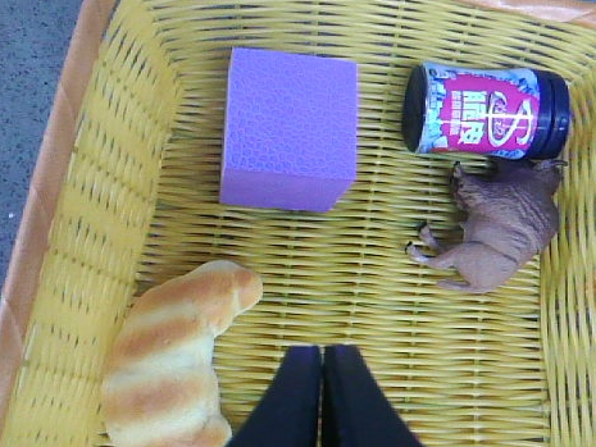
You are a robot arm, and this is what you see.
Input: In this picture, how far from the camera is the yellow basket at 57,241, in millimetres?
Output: 265
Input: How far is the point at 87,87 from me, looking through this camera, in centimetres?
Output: 28.8
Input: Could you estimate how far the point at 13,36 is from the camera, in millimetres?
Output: 361
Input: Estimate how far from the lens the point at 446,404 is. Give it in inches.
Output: 12.4
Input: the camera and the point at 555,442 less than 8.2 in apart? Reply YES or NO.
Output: NO
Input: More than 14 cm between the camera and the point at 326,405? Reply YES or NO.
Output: NO
